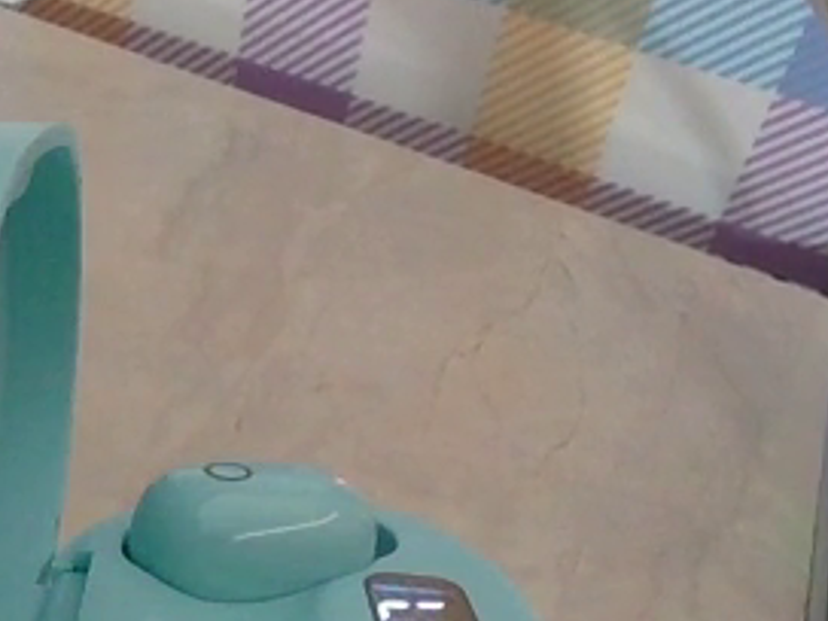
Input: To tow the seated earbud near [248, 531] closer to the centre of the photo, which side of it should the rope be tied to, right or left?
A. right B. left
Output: A. right
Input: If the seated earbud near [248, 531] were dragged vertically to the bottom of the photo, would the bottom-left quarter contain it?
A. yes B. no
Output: A. yes
